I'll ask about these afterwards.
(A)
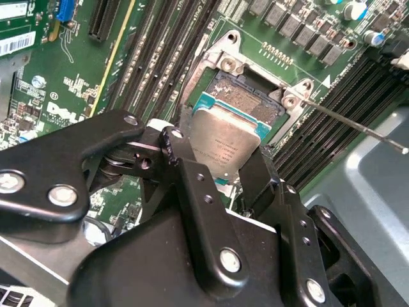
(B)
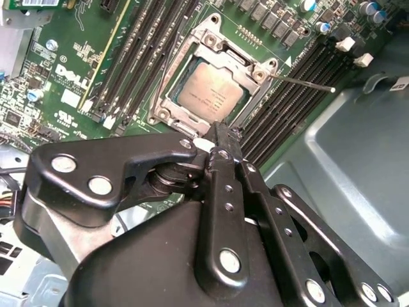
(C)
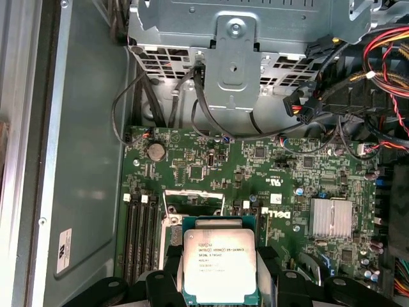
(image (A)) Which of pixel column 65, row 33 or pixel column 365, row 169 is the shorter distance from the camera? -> Pixel column 65, row 33
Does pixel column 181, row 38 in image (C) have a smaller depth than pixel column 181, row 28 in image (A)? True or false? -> False
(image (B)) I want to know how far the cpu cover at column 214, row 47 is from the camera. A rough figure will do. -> ~0.19 meters
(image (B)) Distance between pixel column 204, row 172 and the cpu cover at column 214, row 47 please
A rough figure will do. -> ~0.12 meters
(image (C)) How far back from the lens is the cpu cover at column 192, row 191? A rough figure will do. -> ~0.30 meters
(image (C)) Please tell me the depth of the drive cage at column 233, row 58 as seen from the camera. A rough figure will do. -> ~0.22 meters
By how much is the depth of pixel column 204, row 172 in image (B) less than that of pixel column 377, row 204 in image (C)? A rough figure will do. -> 0.18 meters
